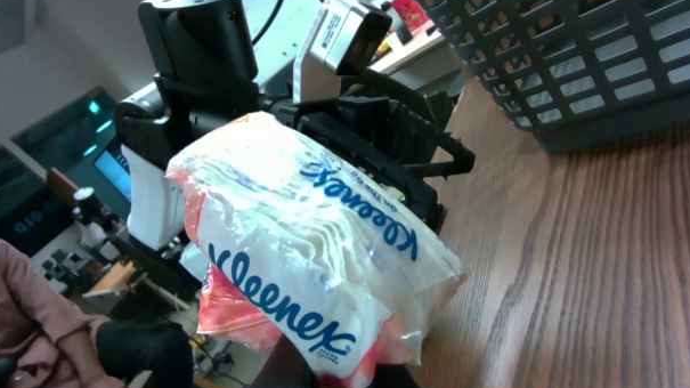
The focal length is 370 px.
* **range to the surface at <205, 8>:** 236 mm
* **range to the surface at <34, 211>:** 3261 mm
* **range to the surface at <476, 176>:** 480 mm
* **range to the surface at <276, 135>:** 101 mm
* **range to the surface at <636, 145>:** 346 mm
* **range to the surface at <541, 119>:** 383 mm
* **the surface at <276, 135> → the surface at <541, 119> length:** 364 mm
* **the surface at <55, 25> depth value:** 3362 mm
